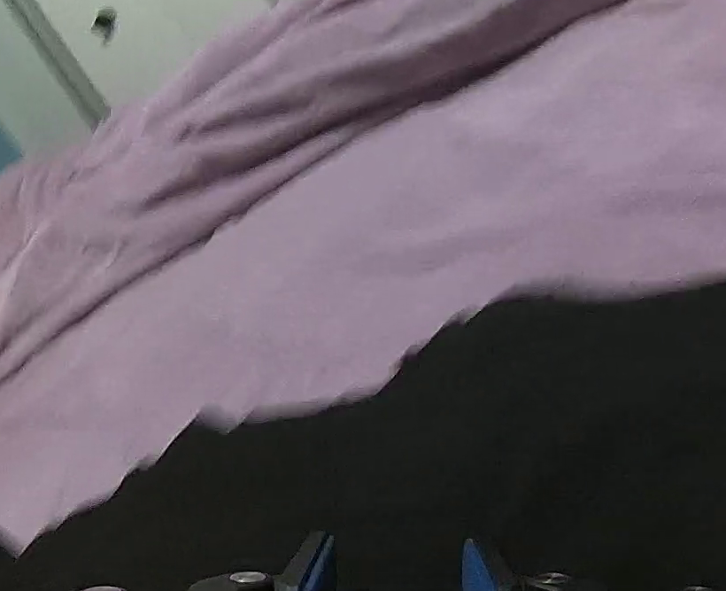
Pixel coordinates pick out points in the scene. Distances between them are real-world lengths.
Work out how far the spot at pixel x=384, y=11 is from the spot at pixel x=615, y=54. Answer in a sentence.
The direct distance between the spot at pixel x=384, y=11 and the spot at pixel x=615, y=54 works out to 280 mm.
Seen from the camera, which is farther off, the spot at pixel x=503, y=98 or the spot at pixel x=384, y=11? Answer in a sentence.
Ranking the spot at pixel x=503, y=98 and the spot at pixel x=384, y=11 by depth, the farther comes out as the spot at pixel x=384, y=11.
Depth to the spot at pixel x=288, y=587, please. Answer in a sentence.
The estimated depth of the spot at pixel x=288, y=587 from the camera is 95 mm.
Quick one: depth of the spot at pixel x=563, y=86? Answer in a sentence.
The range from the camera to the spot at pixel x=563, y=86 is 447 mm.
